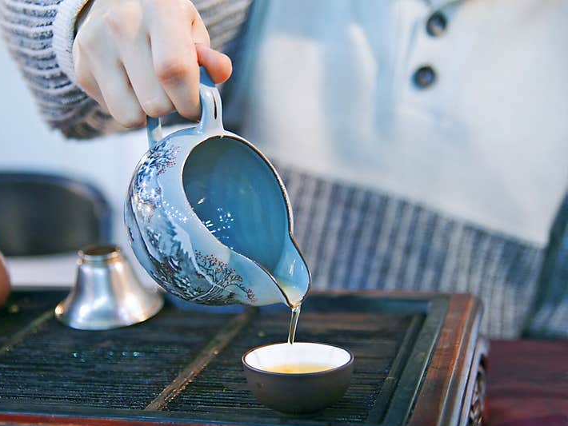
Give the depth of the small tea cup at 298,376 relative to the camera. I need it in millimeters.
The depth is 695 millimeters.
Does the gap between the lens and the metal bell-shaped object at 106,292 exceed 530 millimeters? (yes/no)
Yes.
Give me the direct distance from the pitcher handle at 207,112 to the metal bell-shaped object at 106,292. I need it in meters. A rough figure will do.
The distance is about 0.21 meters.
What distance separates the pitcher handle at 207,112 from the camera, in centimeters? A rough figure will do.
76 centimeters.
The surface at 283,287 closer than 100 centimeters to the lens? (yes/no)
Yes.
